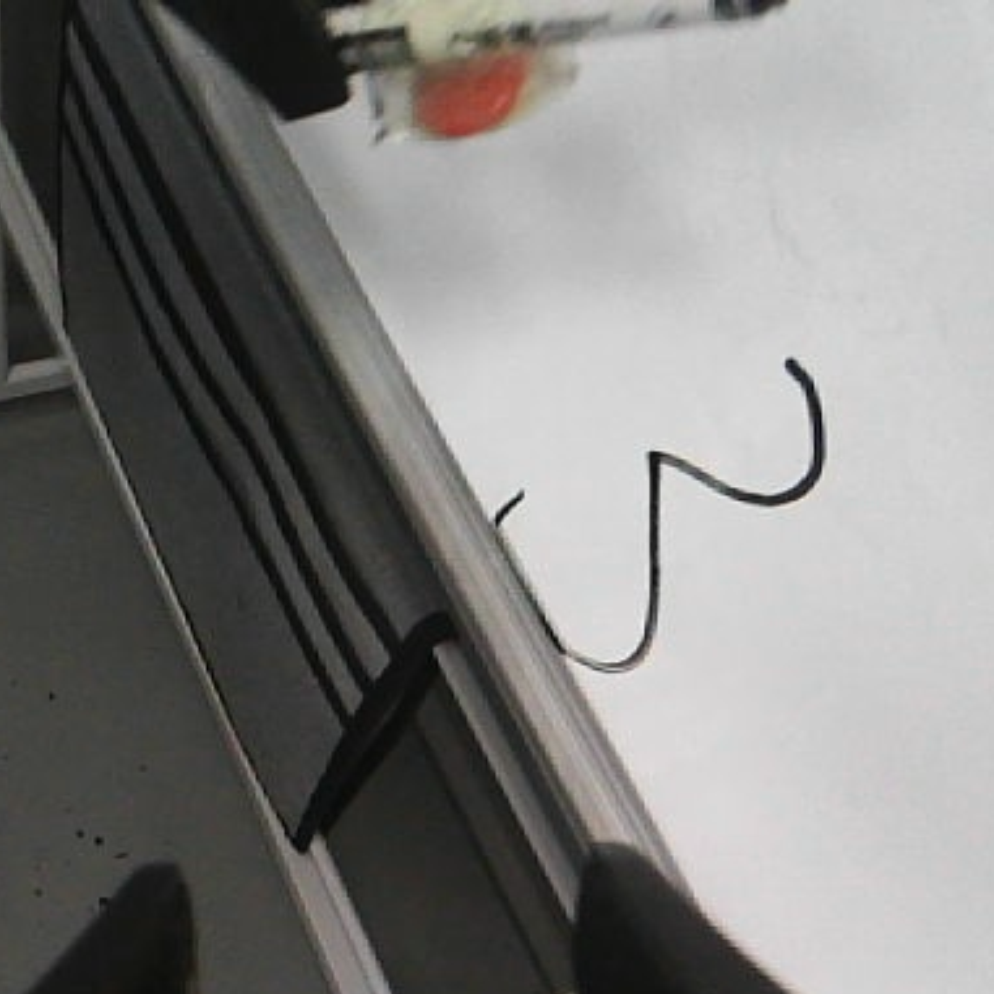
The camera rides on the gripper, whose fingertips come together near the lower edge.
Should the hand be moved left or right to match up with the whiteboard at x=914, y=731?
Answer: right
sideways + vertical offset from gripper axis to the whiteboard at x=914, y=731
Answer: right 12.3 cm; down 6.3 cm
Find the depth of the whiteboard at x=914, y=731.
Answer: 29.9 cm
